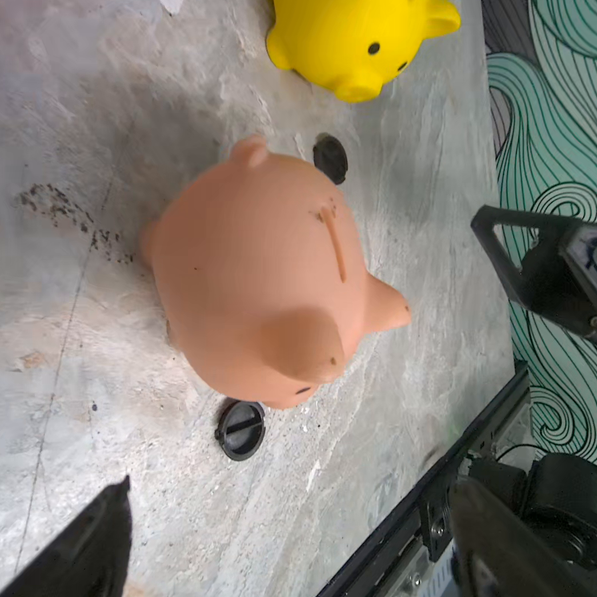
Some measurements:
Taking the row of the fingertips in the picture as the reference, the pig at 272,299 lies above it.
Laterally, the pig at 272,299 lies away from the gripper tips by 0.007 metres to the left.
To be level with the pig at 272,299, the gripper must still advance 0.077 metres.
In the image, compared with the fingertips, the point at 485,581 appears lower.
